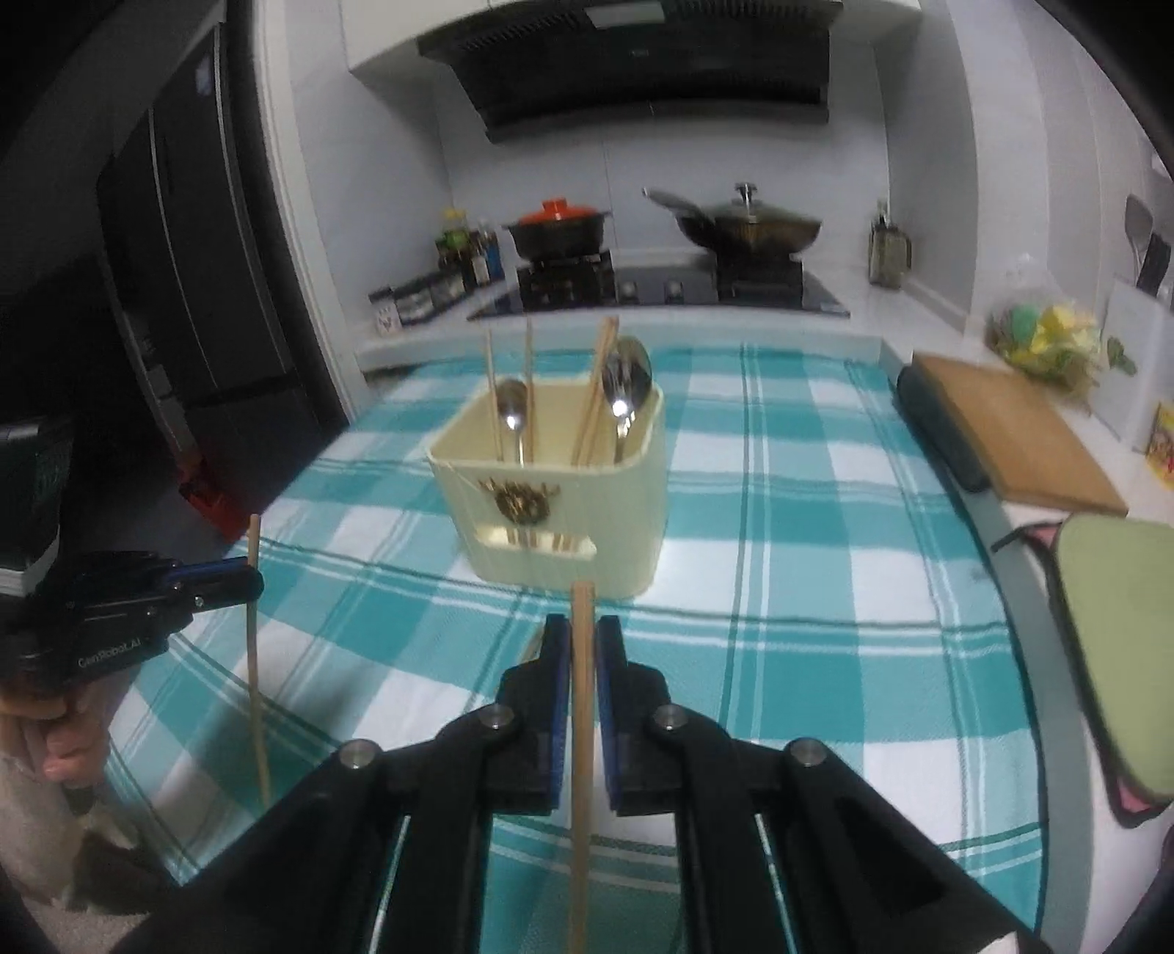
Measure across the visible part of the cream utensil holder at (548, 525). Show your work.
True size ≈ 17.7 cm
Opposite edges: (547, 381), (547, 588)
Size in the image = 588 - 381 = 207 px
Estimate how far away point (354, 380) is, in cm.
87.9
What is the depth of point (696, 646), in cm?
30.3
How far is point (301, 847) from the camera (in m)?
0.040
